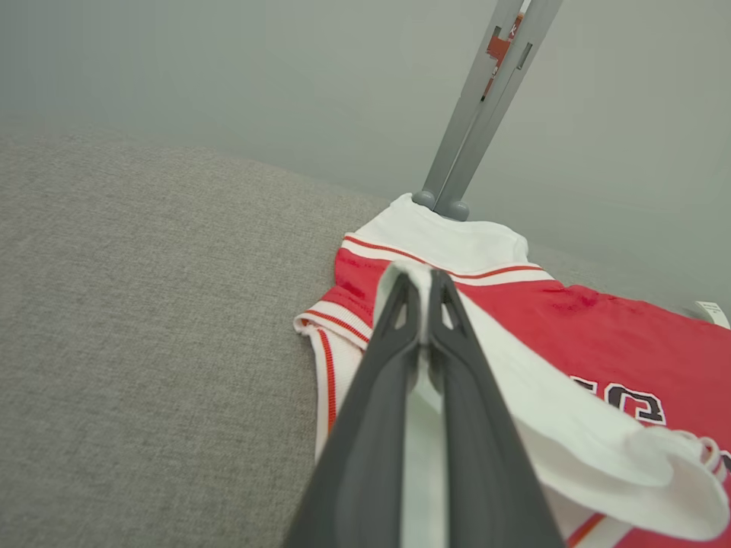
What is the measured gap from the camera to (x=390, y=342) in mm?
77

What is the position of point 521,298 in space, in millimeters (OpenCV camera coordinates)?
(104, 16, 238)

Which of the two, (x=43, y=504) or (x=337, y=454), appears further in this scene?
(x=43, y=504)

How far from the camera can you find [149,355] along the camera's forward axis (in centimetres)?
16.2

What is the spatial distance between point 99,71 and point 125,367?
1.920 ft

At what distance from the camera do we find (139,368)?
0.516 ft

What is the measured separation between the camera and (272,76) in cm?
53.2

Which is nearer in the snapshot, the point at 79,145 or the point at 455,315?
the point at 455,315

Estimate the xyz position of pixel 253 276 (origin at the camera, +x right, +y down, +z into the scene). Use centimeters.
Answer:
(-5.8, 0.1, 20.7)

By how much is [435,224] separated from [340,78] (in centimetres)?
33.7

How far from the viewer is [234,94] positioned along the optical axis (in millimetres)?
555

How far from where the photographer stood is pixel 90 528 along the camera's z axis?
0.12 metres

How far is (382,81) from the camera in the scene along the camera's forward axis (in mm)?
520

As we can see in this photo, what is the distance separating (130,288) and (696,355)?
374 millimetres

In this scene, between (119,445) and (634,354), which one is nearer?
(119,445)

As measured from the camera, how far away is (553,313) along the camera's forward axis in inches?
9.43

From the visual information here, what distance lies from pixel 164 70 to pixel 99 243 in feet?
1.51
